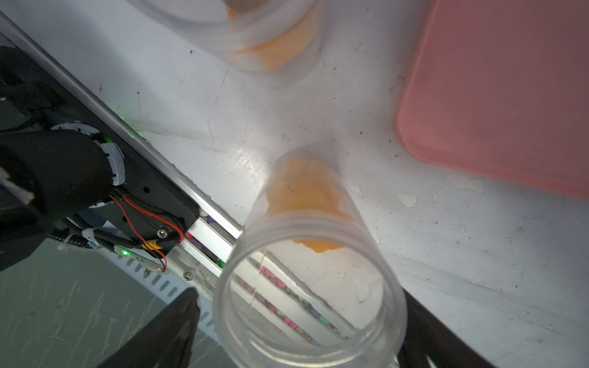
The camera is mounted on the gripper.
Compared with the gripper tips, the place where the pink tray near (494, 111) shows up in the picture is higher.
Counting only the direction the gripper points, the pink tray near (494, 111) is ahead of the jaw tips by 10 cm.
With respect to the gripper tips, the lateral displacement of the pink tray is 15 cm right.
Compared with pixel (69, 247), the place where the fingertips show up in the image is lower.
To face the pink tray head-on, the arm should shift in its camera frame up.
